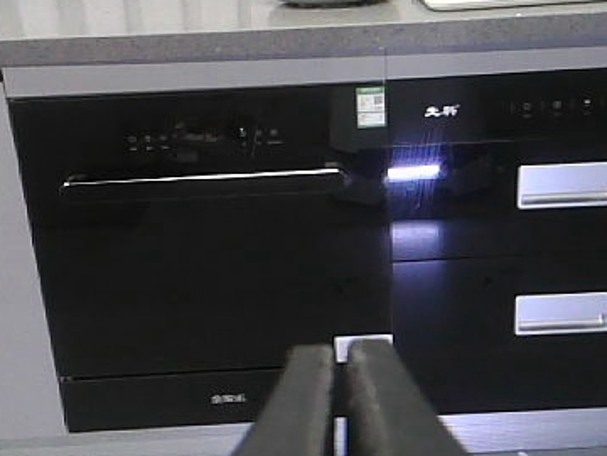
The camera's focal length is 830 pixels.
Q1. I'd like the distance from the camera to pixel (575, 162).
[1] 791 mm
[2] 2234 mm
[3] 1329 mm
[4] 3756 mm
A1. [3]

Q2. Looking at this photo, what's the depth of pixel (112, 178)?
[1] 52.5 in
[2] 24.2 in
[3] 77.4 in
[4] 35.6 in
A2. [1]

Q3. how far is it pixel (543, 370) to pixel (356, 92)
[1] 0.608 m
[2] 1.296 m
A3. [1]

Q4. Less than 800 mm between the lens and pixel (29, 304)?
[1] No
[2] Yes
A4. [1]

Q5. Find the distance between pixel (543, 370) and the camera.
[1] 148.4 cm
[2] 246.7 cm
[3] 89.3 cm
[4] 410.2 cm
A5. [1]

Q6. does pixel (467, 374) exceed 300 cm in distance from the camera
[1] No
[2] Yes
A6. [1]

